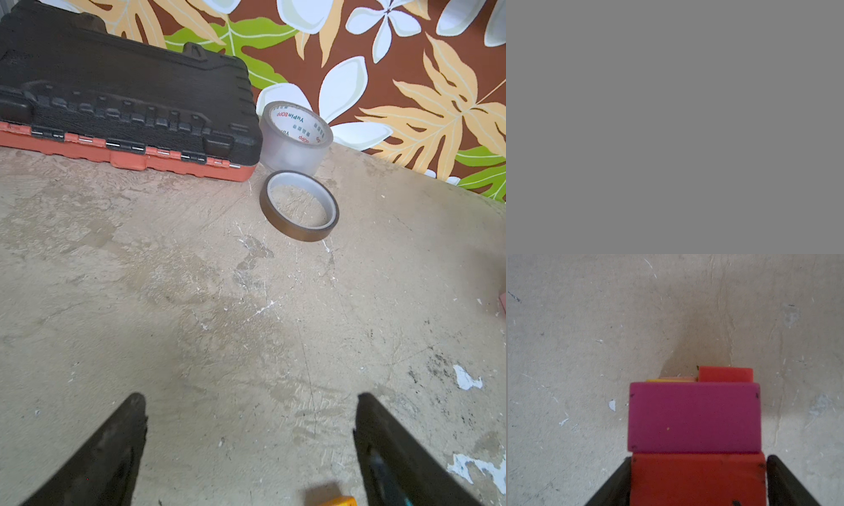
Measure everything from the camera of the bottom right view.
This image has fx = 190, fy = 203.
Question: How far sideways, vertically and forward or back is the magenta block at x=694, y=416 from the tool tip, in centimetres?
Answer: Left 0.2cm, up 2.7cm, forward 0.4cm.

